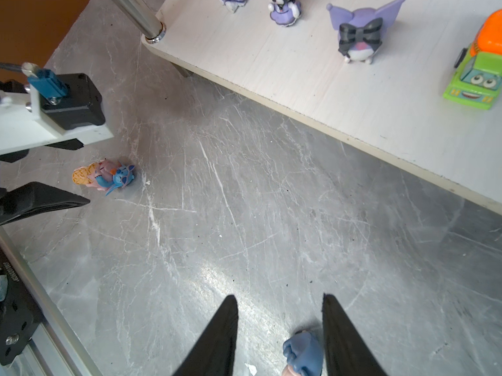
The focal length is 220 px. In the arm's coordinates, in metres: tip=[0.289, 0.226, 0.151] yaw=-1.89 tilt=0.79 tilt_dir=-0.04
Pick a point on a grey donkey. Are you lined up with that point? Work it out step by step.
Grey donkey: pixel (304, 353)
Going straight down, the gripper lands at: (316, 276)
Gap right in the image: about -0.010 m
Gap up in the image: about -0.055 m
Image right, in the arm's axes = (cos(yaw), sin(yaw)) = (cos(-1.89), sin(-1.89)) = (-0.314, -0.949)
Image up, in the arm's axes = (-sin(yaw), cos(yaw)) = (0.949, -0.314)
Move = gap right * image right + gap up * image up = -0.010 * (-0.314, -0.949) + (-0.055) * (0.949, -0.314) = (-0.049, 0.027) m
Goal = tip + move = (0.289, 0.226) + (-0.049, 0.027) = (0.240, 0.253) m
Length of the move = sqrt((-0.049)^2 + 0.027^2) = 0.056 m
Lined up (within 0.02 m)? 0.056 >= 0.02, so no
